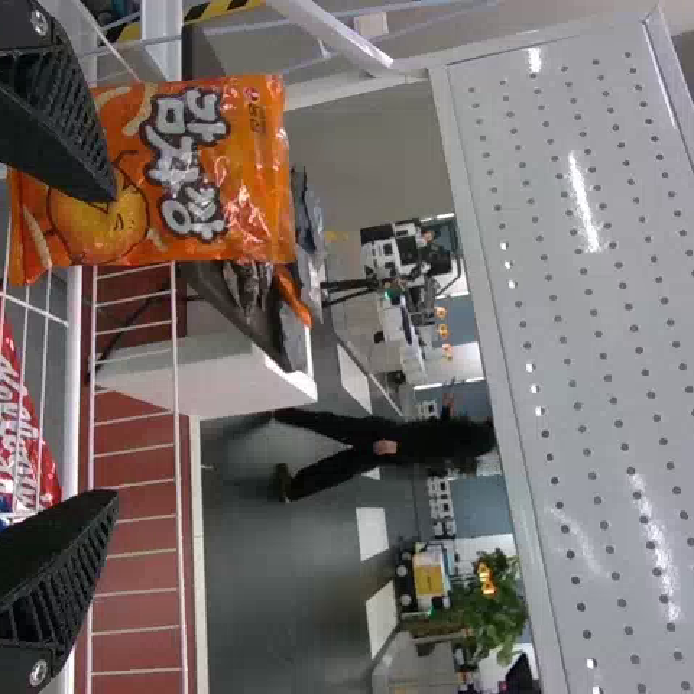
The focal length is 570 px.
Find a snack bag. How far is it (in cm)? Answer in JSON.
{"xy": [198, 148], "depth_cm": 44.6}
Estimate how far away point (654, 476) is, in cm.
37.4
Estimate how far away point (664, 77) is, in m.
0.45
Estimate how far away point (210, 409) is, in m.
2.41
